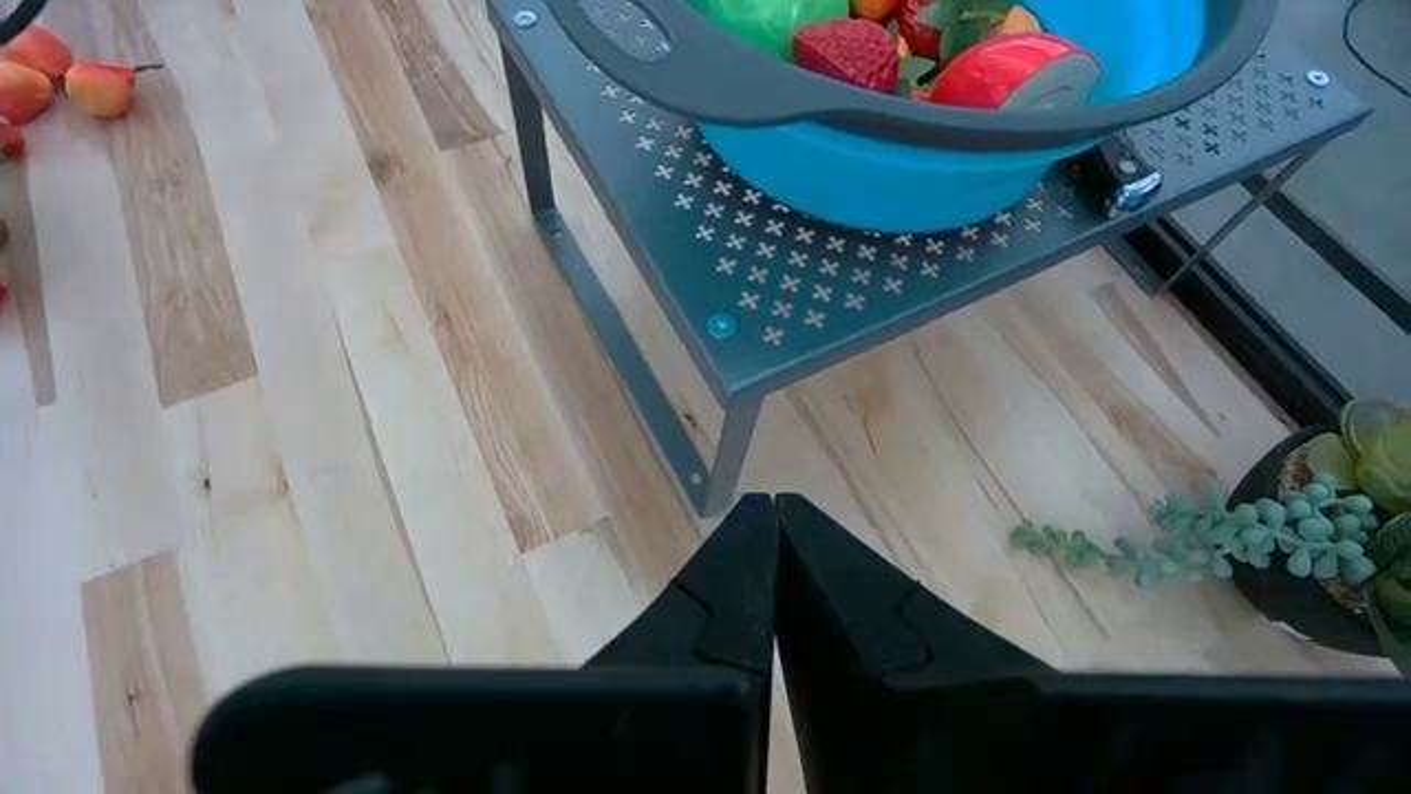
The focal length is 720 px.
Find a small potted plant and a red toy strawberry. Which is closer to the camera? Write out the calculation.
Small potted plant: pixel (1306, 537), depth ≈ 28.1 cm
Red toy strawberry: pixel (845, 47), depth ≈ 22.7 cm
Comparison: 22.7 < 28.1
Closer: red toy strawberry
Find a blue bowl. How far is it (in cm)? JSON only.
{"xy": [885, 186], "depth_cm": 21.0}
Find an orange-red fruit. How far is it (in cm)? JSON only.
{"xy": [36, 47], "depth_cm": 43.2}
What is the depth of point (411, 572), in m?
0.324
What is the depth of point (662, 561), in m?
0.334
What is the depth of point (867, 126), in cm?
17.8
